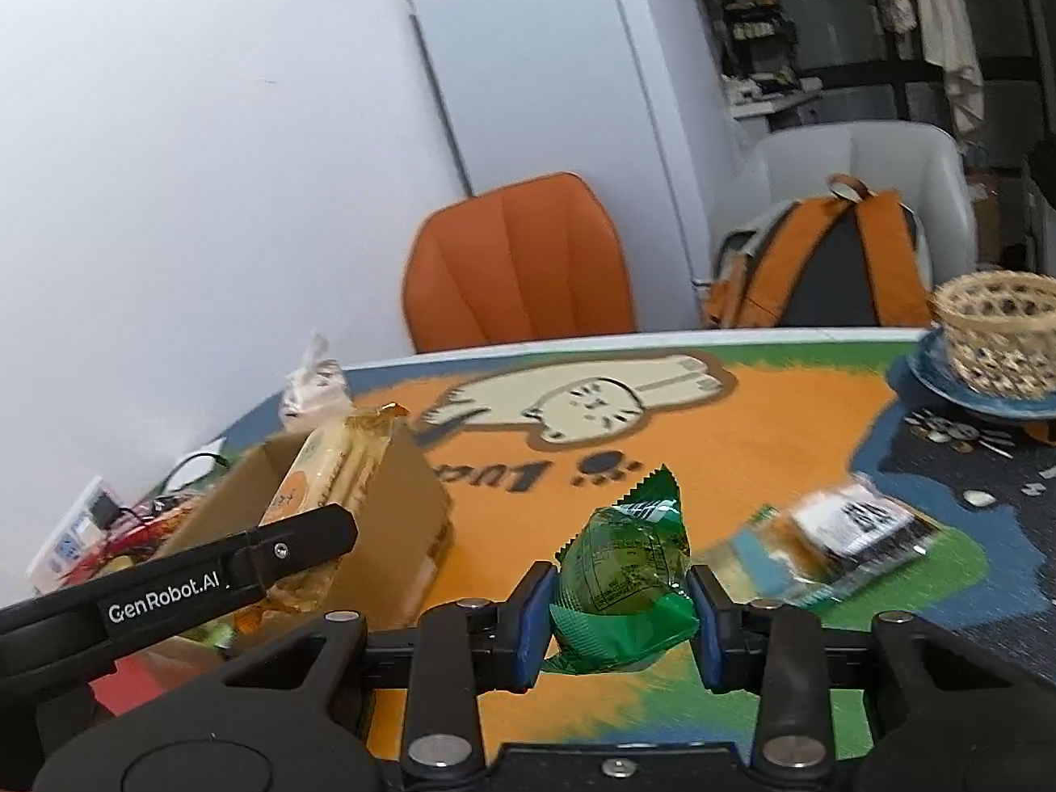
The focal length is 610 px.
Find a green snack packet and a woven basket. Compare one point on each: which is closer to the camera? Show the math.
Green snack packet: pixel (621, 608), depth ≈ 12.7 cm
Woven basket: pixel (1011, 327), depth ≈ 32.2 cm
Depths: 12.7 < 32.2
Closer: green snack packet
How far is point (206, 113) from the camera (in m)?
0.75
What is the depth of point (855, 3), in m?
2.37
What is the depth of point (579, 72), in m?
1.06
